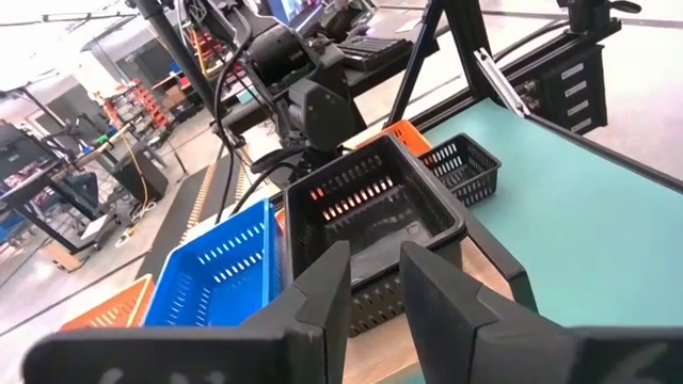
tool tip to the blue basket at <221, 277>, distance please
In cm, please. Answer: 27.6 centimetres
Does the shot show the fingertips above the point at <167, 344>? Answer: Yes
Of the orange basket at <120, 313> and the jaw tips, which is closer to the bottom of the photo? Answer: The orange basket at <120, 313>
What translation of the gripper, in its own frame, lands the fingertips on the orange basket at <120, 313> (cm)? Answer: Left by 23.3 centimetres, down by 17.0 centimetres, forward by 18.1 centimetres
